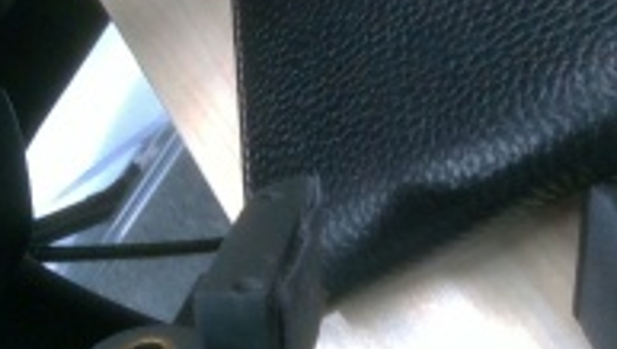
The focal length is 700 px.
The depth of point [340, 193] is 0.116 meters.
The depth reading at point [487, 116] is 0.107 meters.
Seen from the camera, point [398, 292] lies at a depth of 0.132 meters.
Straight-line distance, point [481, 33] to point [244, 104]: 0.055 meters.
